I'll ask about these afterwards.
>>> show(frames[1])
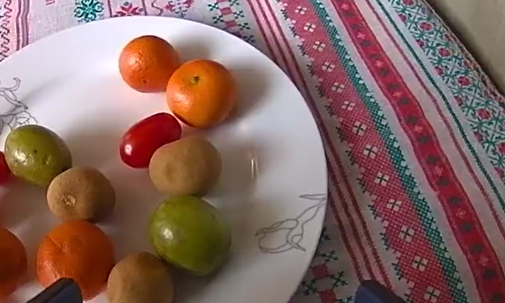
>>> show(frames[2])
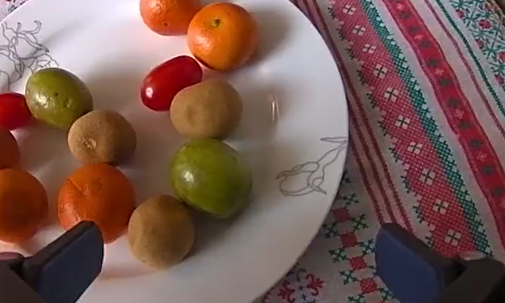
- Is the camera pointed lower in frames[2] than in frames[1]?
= yes
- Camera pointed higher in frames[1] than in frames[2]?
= yes
